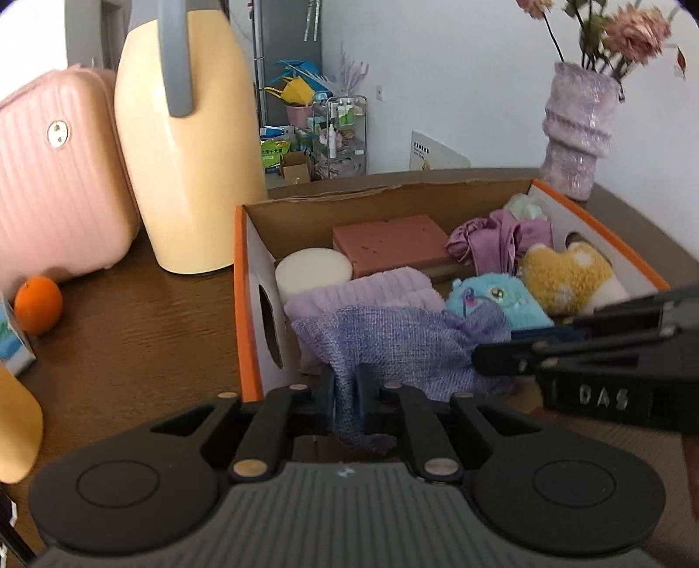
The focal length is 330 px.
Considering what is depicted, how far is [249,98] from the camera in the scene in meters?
0.254

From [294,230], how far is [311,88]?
227.0 cm

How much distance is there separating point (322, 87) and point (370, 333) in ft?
7.653

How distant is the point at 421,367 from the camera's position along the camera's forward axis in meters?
0.155

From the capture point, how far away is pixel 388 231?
29.1cm

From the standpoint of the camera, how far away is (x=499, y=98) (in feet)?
2.656

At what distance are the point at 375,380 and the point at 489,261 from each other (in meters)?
0.169

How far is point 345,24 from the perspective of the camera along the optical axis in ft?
5.456

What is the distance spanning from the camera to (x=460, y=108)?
100.1 centimetres

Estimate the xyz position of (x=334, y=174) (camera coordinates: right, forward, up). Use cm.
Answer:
(-8.3, 198.4, 74.4)

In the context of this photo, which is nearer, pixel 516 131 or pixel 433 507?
pixel 433 507

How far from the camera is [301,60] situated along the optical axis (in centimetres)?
226.9

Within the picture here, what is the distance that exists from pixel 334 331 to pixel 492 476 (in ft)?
0.366

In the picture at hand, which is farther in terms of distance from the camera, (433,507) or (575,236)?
(575,236)

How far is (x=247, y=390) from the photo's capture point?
0.129 meters

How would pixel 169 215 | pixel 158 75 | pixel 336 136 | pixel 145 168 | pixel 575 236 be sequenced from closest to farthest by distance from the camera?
pixel 158 75 → pixel 145 168 → pixel 169 215 → pixel 575 236 → pixel 336 136

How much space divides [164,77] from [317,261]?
7.37 inches

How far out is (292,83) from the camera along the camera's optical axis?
2080 mm

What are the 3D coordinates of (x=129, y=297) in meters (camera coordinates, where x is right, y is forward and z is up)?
(-0.221, 0.279, -0.006)

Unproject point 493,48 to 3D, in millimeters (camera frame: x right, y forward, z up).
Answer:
(459, 737, 763)

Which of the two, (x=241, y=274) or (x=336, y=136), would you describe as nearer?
(x=241, y=274)

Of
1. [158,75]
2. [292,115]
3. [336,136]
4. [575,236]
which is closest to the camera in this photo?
[158,75]

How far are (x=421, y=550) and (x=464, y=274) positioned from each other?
258 mm
